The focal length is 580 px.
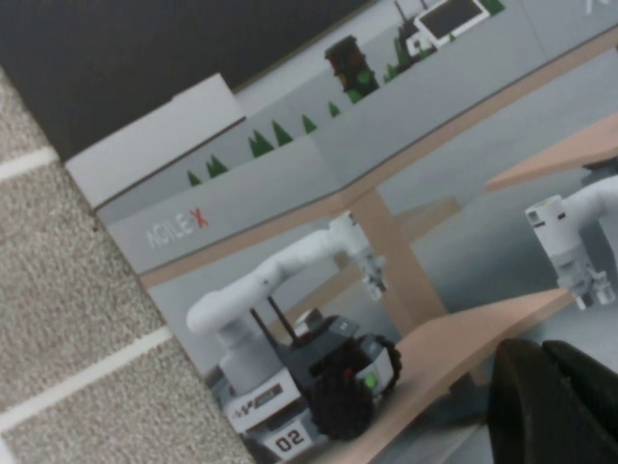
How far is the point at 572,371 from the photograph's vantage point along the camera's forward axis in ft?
0.32

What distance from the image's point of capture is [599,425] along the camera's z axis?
0.08m

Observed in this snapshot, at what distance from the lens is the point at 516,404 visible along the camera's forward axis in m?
0.09

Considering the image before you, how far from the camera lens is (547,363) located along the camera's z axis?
99mm

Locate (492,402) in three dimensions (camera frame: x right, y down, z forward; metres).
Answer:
(0.036, 0.032, 0.114)

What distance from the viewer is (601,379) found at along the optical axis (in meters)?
0.09

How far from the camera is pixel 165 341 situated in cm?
7.9

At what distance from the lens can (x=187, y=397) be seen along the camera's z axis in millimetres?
80

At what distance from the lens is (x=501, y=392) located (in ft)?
0.35

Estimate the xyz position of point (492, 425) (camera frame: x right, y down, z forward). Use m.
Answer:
(0.036, 0.036, 0.113)

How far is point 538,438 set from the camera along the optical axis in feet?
0.25

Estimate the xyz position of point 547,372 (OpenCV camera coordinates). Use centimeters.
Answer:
(4.0, 2.2, 9.6)
